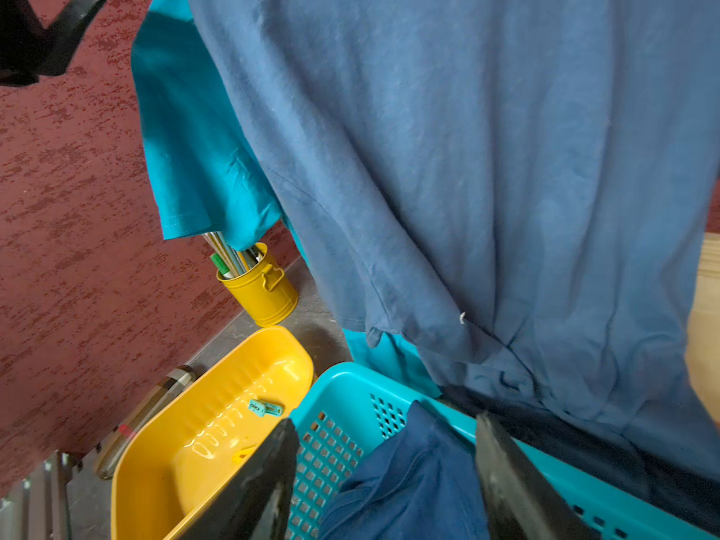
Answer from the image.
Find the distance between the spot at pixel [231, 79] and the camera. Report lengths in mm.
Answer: 192 mm.
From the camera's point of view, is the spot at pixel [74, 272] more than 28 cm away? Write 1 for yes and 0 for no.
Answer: 1
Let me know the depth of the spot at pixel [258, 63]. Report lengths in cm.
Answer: 18.3 cm.
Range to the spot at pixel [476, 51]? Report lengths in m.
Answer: 0.188 m.
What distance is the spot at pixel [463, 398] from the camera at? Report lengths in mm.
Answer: 294 mm.
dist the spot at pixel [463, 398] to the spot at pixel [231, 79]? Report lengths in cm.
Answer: 30.9 cm.
